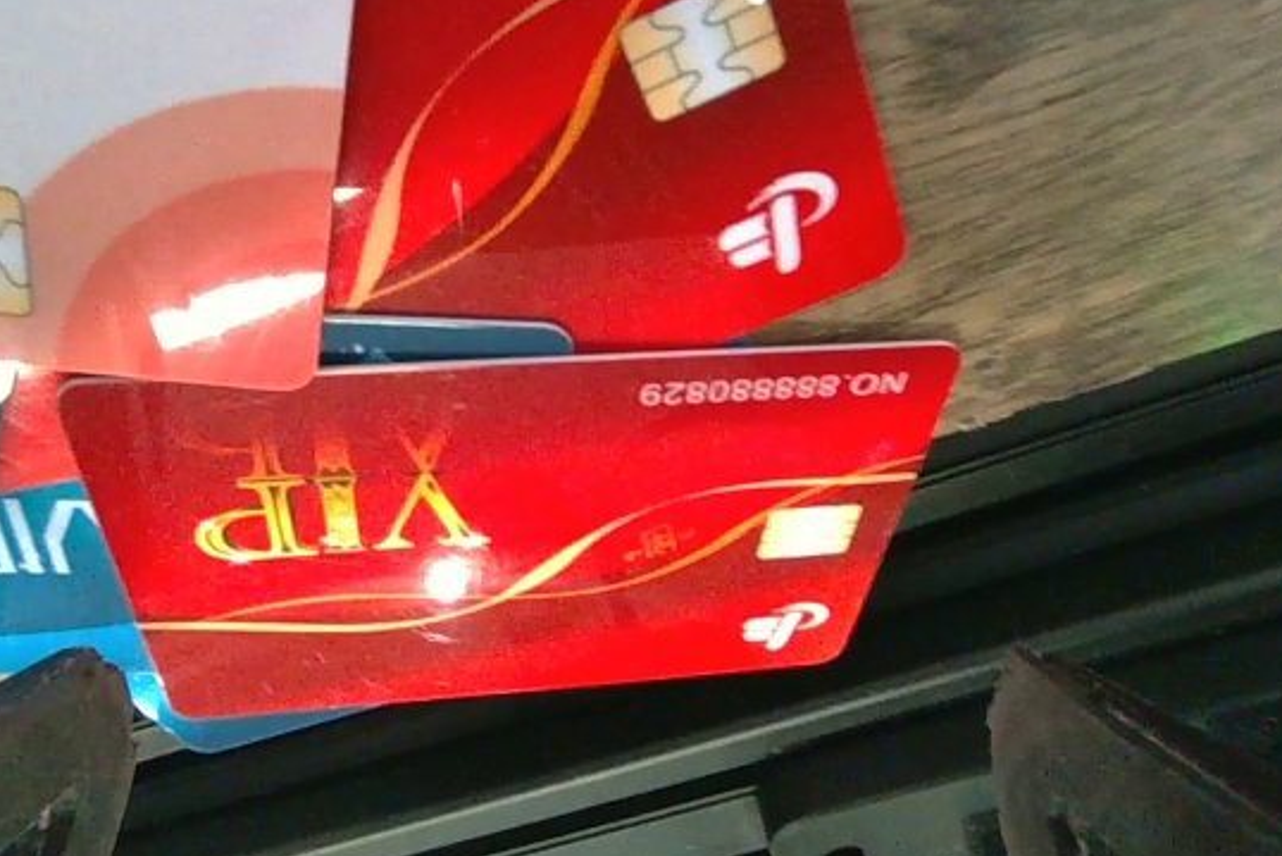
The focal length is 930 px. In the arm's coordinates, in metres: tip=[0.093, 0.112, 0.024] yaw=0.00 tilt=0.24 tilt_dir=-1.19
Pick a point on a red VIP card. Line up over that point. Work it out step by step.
Red VIP card: at (375, 535)
Where the gripper would land: (550, 587)
Error right in the image ≈ -0.019 m
Error up in the image ≈ 0.012 m
Image right, in the arm's axes = (cos(yaw), sin(yaw)) = (cos(0.00), sin(0.00)) = (1.000, 0.000)
Image up, in the arm's axes = (-sin(yaw), cos(yaw)) = (0.000, 1.000)
Move = error right × image right + error up × image up = -0.019 × (1.000, 0.000) + 0.012 × (0.000, 1.000) = (-0.019, 0.012) m
Goal = tip + move = (0.093, 0.112) + (-0.019, 0.012) = (0.074, 0.124) m
Length of the move = √((-0.019)² + 0.012²) = 0.022 m
Lined up to begin with (within 0.02 m)? 0.022 ≥ 0.02, so no
